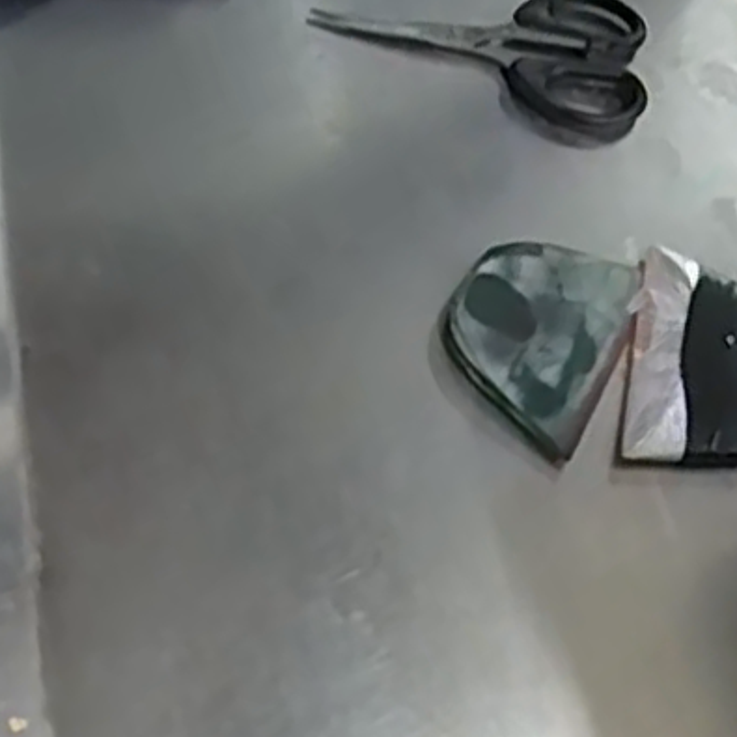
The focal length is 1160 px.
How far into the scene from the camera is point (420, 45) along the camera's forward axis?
469 mm

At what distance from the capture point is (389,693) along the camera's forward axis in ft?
1.082

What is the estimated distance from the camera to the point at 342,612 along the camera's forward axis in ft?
1.118

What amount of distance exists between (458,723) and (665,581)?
81 mm

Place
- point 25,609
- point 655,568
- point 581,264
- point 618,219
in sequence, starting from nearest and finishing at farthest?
point 25,609 < point 655,568 < point 581,264 < point 618,219

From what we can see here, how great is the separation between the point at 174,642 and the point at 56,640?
32 mm

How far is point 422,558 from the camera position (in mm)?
354

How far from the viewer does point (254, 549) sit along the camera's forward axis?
1.147 feet

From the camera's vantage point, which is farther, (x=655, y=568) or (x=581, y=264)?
(x=581, y=264)

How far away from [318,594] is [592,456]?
0.101 meters

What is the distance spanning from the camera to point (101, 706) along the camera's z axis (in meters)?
0.320

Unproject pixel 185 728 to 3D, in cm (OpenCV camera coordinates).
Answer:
(-5.0, 9.9, 31.9)

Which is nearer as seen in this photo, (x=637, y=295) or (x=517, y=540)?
(x=517, y=540)

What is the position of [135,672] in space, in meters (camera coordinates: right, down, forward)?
(-0.065, 0.085, 0.324)

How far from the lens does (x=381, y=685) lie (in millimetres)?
331

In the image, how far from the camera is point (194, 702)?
32.3 cm

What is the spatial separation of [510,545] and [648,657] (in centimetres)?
5.3

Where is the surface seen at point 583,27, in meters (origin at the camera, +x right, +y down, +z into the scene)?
(0.088, -0.140, 0.473)

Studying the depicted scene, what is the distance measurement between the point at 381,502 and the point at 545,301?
0.093m

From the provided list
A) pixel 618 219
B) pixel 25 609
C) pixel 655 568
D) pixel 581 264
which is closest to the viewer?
pixel 25 609

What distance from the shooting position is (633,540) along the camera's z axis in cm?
36.5

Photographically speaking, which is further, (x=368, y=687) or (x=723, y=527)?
(x=723, y=527)

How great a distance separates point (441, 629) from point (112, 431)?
0.118 meters
